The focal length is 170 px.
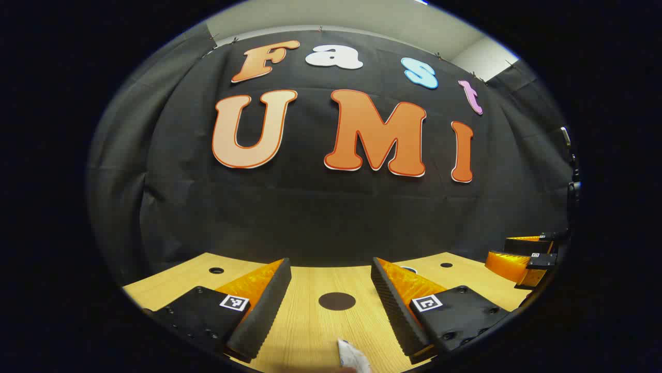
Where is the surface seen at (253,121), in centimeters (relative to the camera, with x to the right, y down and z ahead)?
(-25.8, -25.9, 46.6)

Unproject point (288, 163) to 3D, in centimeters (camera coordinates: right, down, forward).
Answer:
(-13.0, -9.2, 48.8)

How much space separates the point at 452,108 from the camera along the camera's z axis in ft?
1.69

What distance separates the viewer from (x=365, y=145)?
1.644 feet

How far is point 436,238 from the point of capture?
0.55m

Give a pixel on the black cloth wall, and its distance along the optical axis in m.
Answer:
(331, 207), 0.510 m

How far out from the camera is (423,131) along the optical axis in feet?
1.68

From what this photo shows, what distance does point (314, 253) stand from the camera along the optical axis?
0.52m

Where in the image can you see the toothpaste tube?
[354, 358]

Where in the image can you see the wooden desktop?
(310, 321)

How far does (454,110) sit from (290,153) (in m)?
0.75

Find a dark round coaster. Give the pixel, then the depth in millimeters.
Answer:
(336, 301), 314 millimeters

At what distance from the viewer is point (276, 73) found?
0.46m

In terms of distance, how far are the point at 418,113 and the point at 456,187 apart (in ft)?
1.21

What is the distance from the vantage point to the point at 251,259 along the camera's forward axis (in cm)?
50.4

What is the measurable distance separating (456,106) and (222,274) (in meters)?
1.19

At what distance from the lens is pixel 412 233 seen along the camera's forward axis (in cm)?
54.0

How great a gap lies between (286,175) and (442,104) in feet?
2.39
